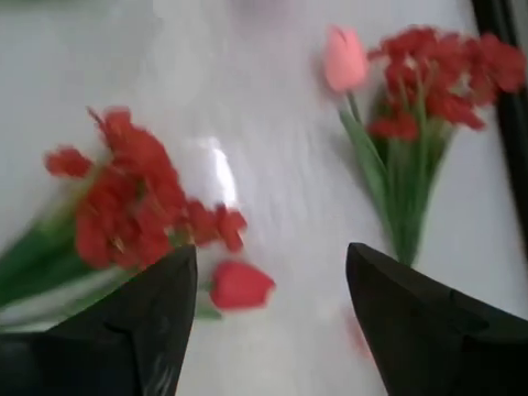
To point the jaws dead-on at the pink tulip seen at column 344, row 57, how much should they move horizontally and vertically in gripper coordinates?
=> Right by 69 millimetres and up by 62 millimetres.
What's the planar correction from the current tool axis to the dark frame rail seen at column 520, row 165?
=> Right by 249 millimetres and down by 29 millimetres.
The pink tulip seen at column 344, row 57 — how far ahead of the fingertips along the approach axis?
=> Approximately 193 millimetres.
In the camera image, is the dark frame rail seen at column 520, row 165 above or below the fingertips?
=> Above.
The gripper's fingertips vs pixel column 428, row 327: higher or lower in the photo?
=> Higher.
